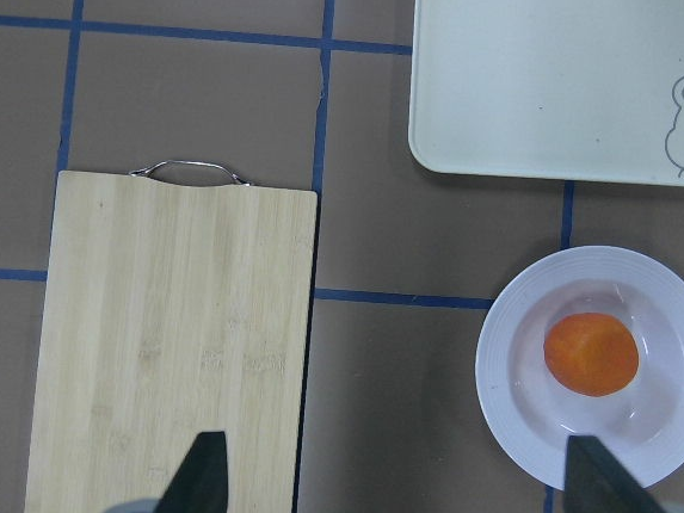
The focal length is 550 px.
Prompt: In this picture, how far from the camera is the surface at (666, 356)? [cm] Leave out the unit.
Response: 51.1

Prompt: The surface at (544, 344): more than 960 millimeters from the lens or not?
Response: no

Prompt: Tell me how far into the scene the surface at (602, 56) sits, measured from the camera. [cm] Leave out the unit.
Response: 53.4

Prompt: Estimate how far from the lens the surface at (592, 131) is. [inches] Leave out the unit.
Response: 20.9

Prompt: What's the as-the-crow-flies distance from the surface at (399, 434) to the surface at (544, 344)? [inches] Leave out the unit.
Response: 6.3

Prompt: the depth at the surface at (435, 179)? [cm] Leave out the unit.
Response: 52.9

